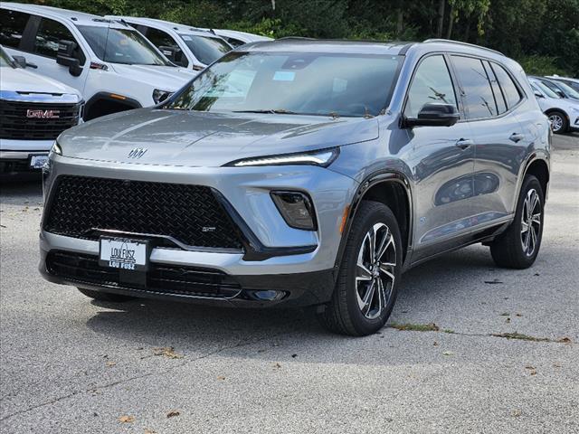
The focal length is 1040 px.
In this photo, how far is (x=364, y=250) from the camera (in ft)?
19.9

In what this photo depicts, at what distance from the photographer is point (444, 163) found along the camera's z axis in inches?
277

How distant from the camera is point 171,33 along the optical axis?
57.4 ft

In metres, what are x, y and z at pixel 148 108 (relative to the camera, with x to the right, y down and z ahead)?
(-0.99, -0.76, 7.26)

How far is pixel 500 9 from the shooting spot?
48.0 meters

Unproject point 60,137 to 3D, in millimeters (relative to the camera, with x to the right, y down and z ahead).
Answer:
(-1383, -478, 6250)

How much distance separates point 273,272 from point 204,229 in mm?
437

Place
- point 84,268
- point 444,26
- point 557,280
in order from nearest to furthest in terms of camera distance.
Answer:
point 84,268, point 557,280, point 444,26

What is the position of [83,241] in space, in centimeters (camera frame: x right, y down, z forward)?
(-117, 14, 588)

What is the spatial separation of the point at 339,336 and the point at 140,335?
46.3 inches

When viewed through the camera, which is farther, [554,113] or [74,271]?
[554,113]

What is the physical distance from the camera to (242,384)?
17.0 feet

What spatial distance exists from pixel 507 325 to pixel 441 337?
2.03ft

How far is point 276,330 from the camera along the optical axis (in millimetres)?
6309

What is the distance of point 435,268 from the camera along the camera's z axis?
8773 millimetres

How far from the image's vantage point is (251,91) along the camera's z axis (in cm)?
702

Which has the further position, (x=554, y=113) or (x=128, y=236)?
(x=554, y=113)

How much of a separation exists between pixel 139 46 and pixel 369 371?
34.5 ft

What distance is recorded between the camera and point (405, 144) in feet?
21.4

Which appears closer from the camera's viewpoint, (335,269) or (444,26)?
(335,269)

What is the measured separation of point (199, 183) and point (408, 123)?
169 cm

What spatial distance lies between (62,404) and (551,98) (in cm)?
2760

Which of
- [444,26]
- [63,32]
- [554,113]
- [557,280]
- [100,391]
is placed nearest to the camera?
[100,391]
